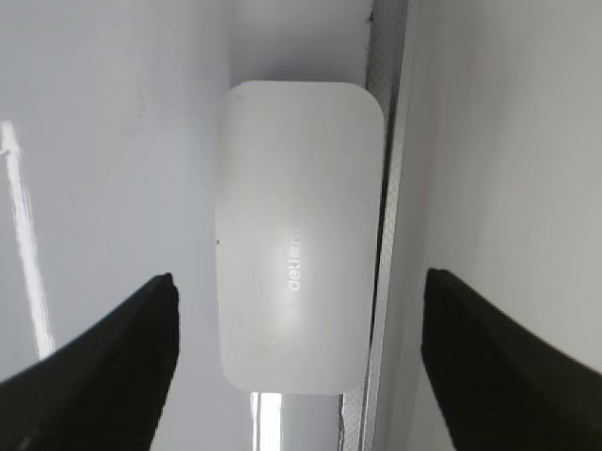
Looking at the spot at (x=309, y=95) and the spot at (x=29, y=420), the one further back is the spot at (x=309, y=95).
Out of the spot at (x=65, y=181) and the spot at (x=503, y=339), the one further from the camera is the spot at (x=65, y=181).
The camera is separated from the spot at (x=127, y=101) by 20.3 cm.
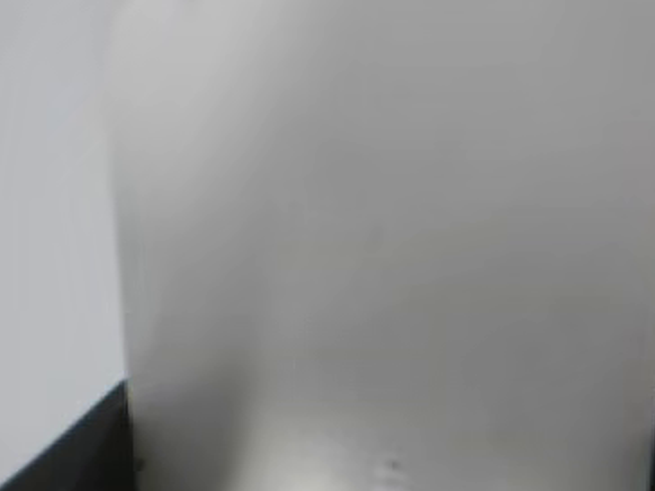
Out of the spot at (x=26, y=455) and the spot at (x=153, y=339), the one further from the camera is the spot at (x=26, y=455).
The camera is separated from the eraser near (x=396, y=285) by 9.3 cm.
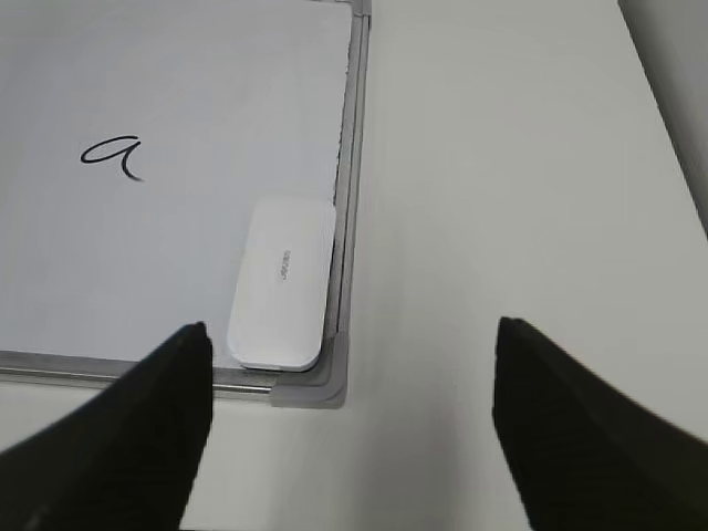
Out of the spot at (x=79, y=294) and the white table near (x=510, y=167), the one further from the camera is the white table near (x=510, y=167).
The camera is separated from the spot at (x=143, y=148) by 45.9 cm.
